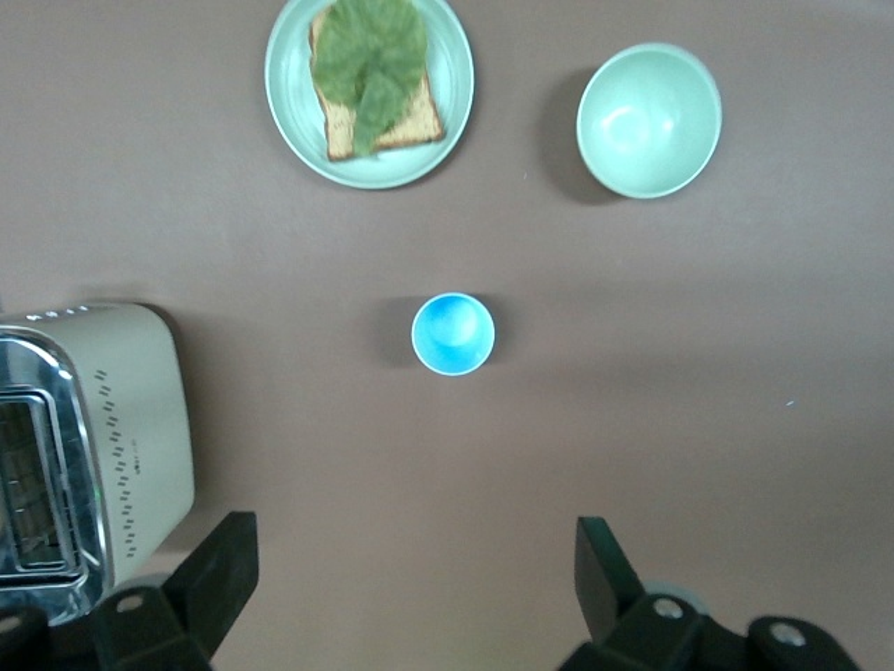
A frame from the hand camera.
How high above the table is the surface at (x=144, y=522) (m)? 0.12 m
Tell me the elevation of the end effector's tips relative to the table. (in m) 0.43 m
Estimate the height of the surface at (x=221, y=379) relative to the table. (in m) 0.00 m
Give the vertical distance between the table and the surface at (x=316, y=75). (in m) 0.03 m
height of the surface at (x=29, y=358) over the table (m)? 0.18 m
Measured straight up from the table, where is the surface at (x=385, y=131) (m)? 0.03 m
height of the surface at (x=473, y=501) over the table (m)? 0.00 m
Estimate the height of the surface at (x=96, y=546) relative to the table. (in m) 0.17 m
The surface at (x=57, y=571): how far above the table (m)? 0.17 m
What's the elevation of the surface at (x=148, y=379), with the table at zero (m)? 0.08 m
